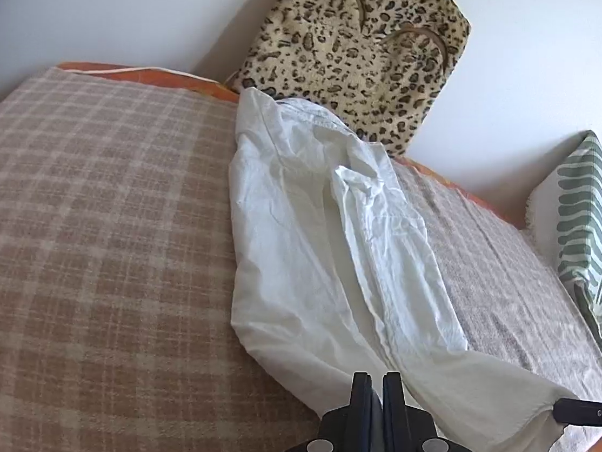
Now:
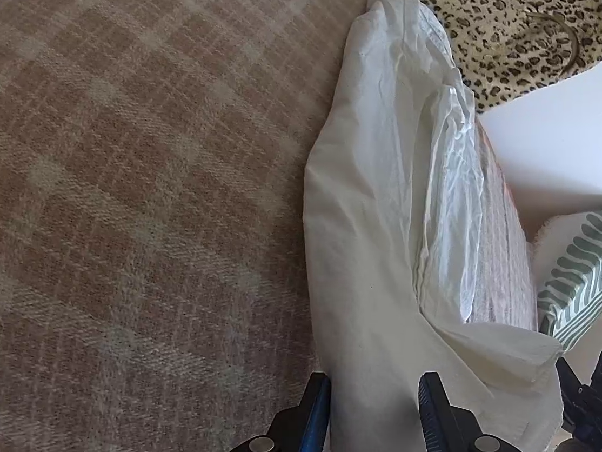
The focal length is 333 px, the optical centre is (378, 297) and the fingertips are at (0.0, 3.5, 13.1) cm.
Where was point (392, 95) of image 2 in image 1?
[289, 210]
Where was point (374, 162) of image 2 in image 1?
[291, 285]
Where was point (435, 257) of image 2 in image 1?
[392, 323]
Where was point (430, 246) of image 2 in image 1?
[383, 318]
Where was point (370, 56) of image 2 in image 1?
[250, 196]
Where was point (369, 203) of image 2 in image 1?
[297, 323]
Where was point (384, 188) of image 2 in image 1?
[311, 300]
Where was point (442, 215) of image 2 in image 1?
[384, 283]
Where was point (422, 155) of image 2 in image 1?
[340, 243]
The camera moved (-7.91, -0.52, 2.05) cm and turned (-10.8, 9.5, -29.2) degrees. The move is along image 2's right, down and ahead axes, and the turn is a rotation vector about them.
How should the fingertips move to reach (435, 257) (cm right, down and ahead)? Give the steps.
Match in image 1: (392, 323)
Lens distortion: small
Corrected for the turn = (392, 323) rotated by (10.8, -9.5, 29.2) degrees = (340, 252)
Parallax in x = 340 − 435 = -95 px
Pixels from centre = 340 − 378 = -38 px
Depth = (focal length × move right − pixels from centre × move ahead) ÷ parallax = (333 × (-7.91) − (-38) × 2.05) ÷ (-95) = (-2634.03 − (-77.9)) ÷ (-95) = -2556.13 ÷ (-95) = 26.9 cm
Right of the camera = (x − centre x) × depth ÷ focal length = (435 − 378) × 26.9 ÷ 333 = 4.6 cm
Down from the camera = (y − centre y) × depth ÷ focal length = (257 − 297) × 26.9 ÷ 333 = -3.2 cm
From the fingertips = (right, down, depth) − fingertips = (4.6, -3.2, 26.9) − (0.0, 3.5, 13.1) = (4.6, -6.7, 13.8) cm
Is that point where the fingertips would close? no
